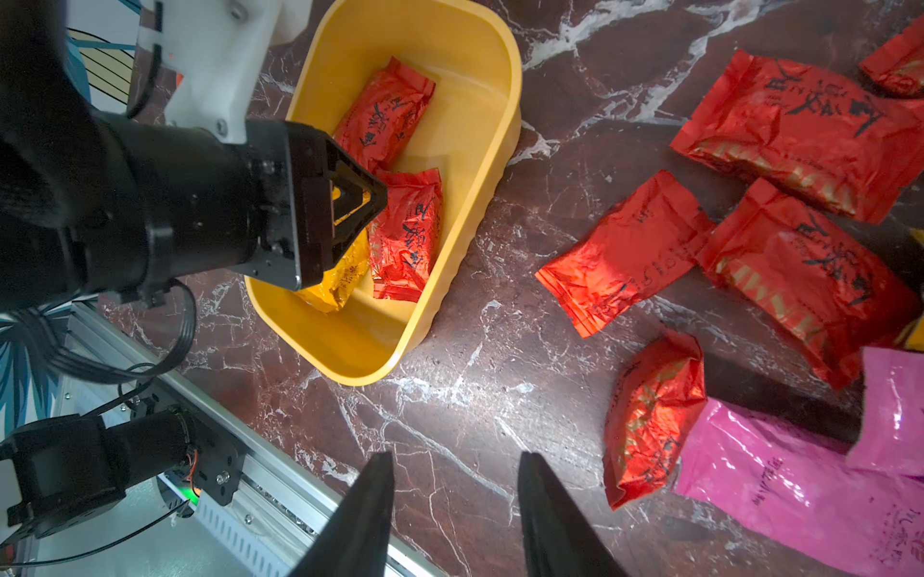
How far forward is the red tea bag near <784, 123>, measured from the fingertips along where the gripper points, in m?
0.122 m

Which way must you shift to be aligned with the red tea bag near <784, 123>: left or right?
Right

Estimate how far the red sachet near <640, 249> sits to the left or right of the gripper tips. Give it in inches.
Right: 4.4 in

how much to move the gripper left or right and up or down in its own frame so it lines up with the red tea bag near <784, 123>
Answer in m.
Right: 0.168 m and up: 0.082 m

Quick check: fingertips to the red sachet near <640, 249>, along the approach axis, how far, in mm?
124 mm

